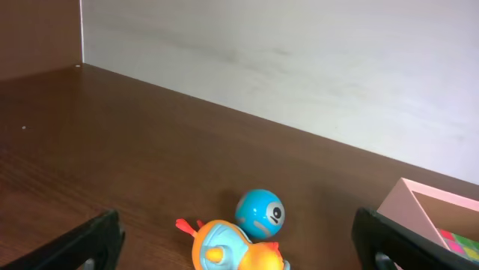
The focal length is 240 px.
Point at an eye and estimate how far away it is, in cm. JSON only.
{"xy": [275, 210], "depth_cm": 27.8}
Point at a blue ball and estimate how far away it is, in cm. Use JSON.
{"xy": [260, 209], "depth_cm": 27.6}
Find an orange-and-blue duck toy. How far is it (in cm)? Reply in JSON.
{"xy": [225, 251], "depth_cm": 22.2}
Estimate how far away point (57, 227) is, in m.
0.255
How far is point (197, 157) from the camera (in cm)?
42.3
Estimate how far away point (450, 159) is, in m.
0.579
